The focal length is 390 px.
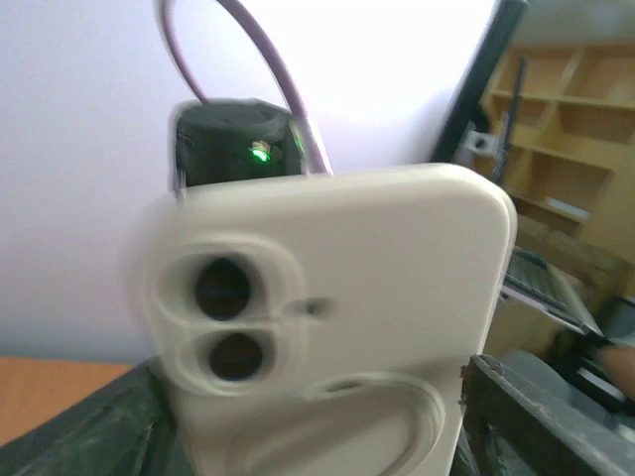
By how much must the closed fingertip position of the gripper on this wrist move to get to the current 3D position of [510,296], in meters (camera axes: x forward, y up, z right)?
(0.494, -0.052, 0.298)

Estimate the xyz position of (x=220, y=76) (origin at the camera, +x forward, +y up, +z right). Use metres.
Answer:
(0.597, 0.251, -0.144)

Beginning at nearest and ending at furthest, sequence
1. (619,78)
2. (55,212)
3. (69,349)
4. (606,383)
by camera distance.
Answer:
(55,212)
(69,349)
(606,383)
(619,78)

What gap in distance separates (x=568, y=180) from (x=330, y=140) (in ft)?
11.223

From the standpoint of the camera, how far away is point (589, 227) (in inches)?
123.33

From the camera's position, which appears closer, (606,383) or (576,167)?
(606,383)

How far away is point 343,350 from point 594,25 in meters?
4.238

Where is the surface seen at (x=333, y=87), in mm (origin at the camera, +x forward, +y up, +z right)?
(665, 260, 34)

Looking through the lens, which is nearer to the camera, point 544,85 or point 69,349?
point 69,349

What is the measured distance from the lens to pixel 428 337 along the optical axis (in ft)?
0.284

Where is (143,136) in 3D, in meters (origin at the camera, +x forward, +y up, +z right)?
(0.599, 0.160, -0.265)

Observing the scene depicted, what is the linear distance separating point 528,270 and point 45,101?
0.812 metres

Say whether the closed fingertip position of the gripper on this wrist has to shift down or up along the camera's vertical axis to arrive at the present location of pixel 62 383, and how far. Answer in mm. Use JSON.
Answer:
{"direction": "down", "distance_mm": 192}

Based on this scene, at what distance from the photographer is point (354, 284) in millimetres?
77

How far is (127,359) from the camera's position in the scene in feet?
2.435

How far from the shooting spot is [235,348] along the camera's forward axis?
0.078 m

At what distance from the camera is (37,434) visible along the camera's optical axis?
61 mm

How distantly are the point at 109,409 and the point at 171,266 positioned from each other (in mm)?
30

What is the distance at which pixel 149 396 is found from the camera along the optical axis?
86 millimetres

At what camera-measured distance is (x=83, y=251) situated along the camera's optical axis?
643mm

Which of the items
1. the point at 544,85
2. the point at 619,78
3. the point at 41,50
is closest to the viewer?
the point at 41,50

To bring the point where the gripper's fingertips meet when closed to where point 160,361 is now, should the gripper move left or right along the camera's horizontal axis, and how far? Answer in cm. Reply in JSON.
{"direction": "left", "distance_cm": 3.3}

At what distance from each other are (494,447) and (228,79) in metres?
0.621

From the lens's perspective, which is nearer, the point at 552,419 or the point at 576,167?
the point at 552,419

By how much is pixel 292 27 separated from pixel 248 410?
634 mm

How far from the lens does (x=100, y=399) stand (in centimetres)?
7.2

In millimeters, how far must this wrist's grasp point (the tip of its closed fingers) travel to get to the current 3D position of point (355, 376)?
12
